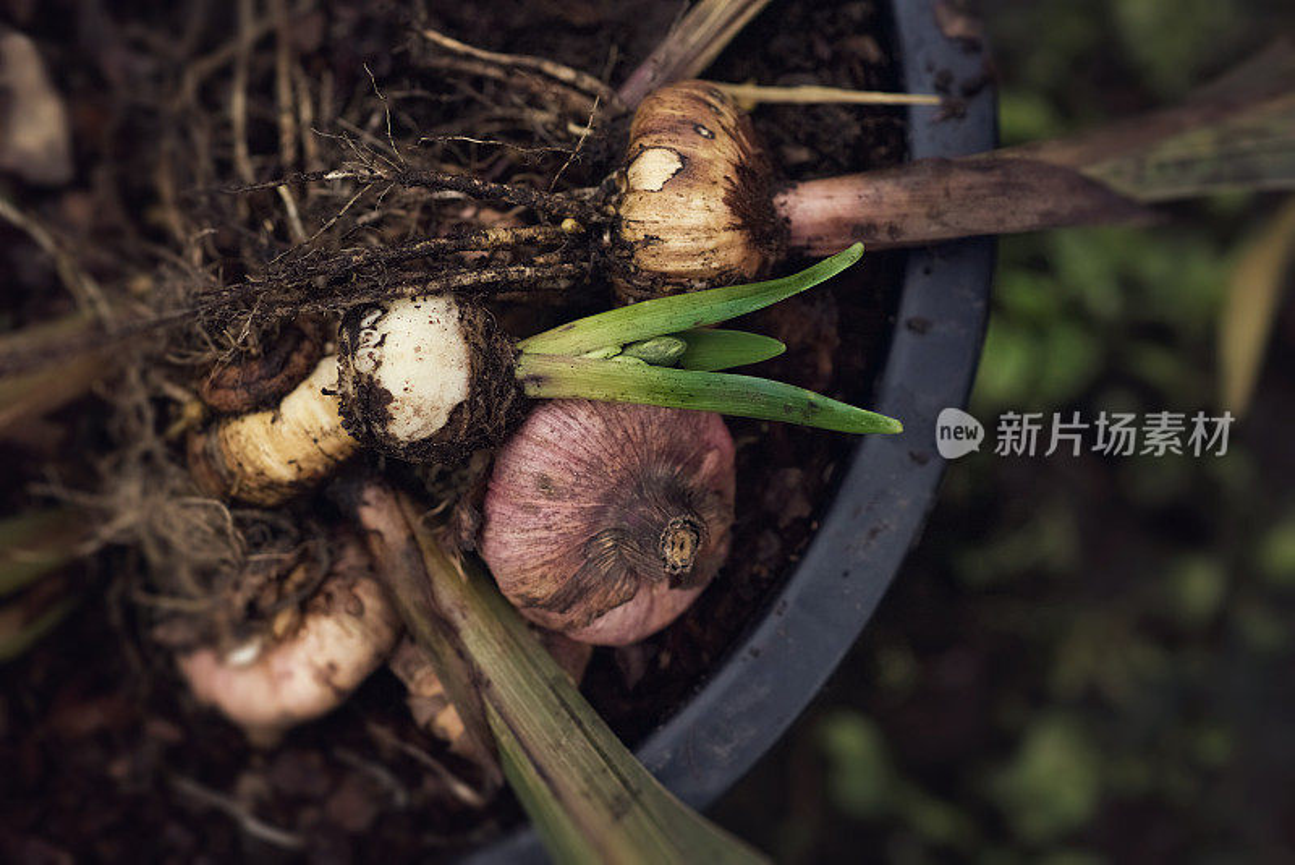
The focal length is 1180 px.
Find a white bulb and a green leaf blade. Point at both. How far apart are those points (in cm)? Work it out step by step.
White bulb: at (413, 363), depth ≈ 19.4 cm
Green leaf blade: at (693, 394), depth ≈ 20.0 cm
Gap across the image ≈ 4.6 cm
Depth gap = 20.0 - 19.4 = 0.6 cm
Total distance = √(gap across the image² + depth gap²) = √(4.6² + 0.6²) = 4.6 cm
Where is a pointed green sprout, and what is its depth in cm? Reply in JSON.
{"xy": [695, 350], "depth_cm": 21.0}
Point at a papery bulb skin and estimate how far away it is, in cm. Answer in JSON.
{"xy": [607, 517], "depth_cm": 21.0}
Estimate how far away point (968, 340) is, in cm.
22.1
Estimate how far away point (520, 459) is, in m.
0.207
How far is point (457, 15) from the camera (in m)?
0.246
